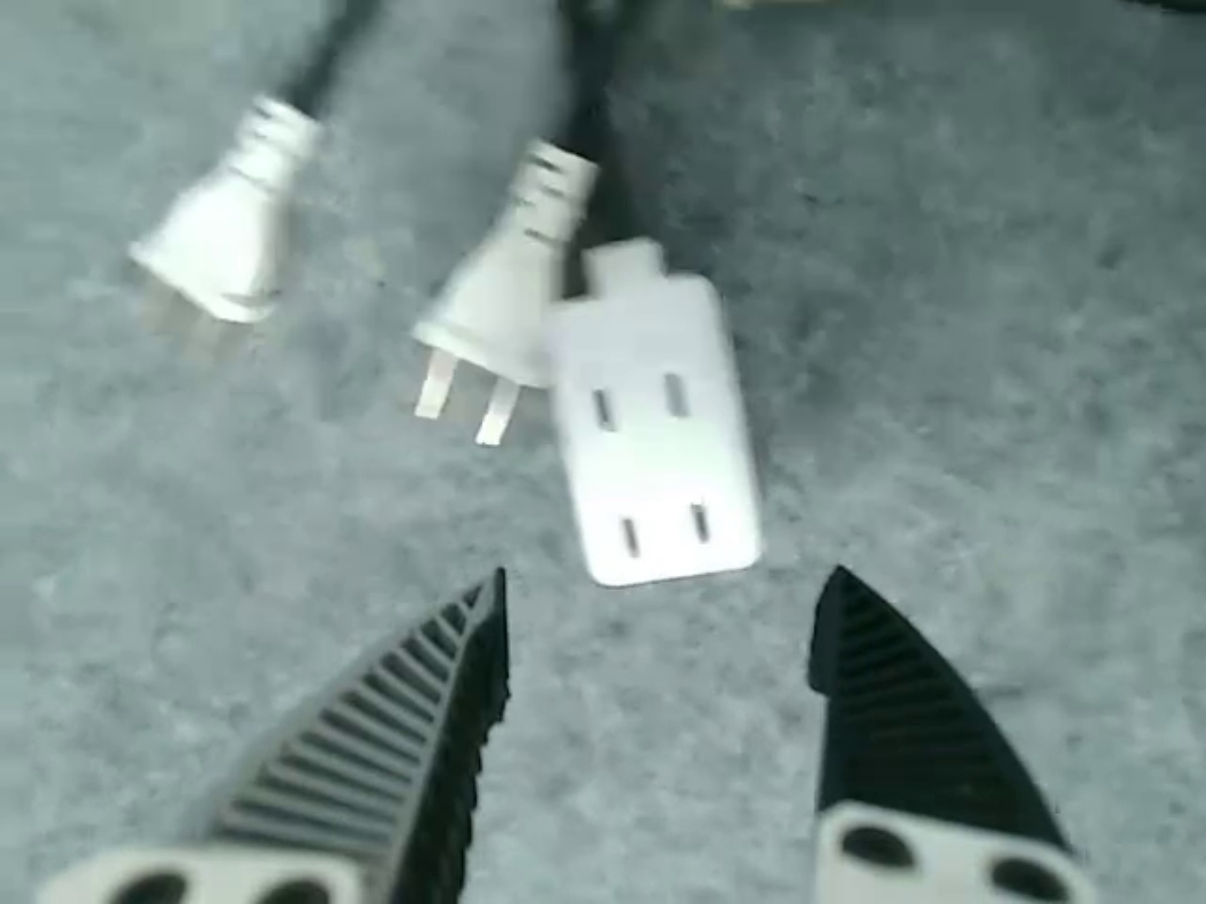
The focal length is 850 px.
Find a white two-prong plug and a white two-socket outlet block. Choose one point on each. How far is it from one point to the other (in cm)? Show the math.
White two-prong plug: at (215, 249), depth ~ 16.9 cm
White two-socket outlet block: at (647, 394), depth ~ 14.9 cm
Difference in the image plane ~ 8.9 cm
Depth difference = 16.9 - 14.9 = 2.0 cm
Distance = sqrt(difference in the image plane**2 + depth difference**2) = sqrt(8.9**2 + 2.0**2) = 9.1 cm
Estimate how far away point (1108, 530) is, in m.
0.155
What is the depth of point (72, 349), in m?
0.187
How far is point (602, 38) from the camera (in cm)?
14.7
